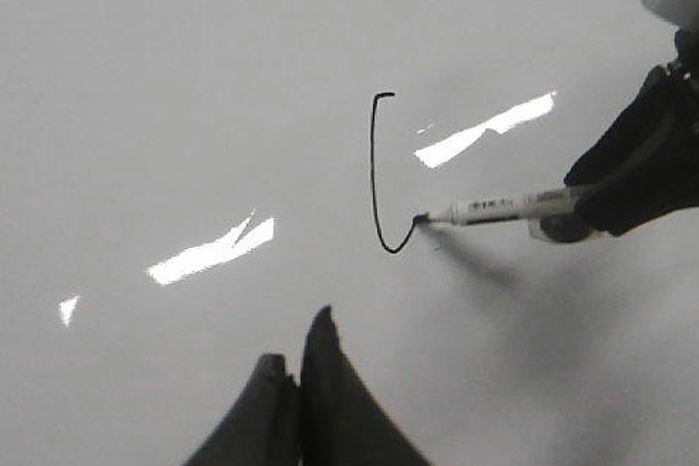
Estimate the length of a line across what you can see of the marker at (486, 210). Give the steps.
Actual size ≈ 8.9 cm
Edge pixels: (416, 220), (577, 199)
Size in the image = √((577 - 416)² + (220 - 199)²) = 162 px
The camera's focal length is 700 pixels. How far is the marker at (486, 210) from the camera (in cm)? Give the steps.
Distance = focal length × actual size / size in the image = 700 × 8.9 / 162 = 38.5 cm
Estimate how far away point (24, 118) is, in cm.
34.6
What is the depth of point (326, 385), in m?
0.10
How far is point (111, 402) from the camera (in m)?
0.34
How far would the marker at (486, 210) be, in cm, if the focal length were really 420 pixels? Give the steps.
Distance = focal length × actual size / size in the image = 420 × 8.9 / 162 = 23.1 cm
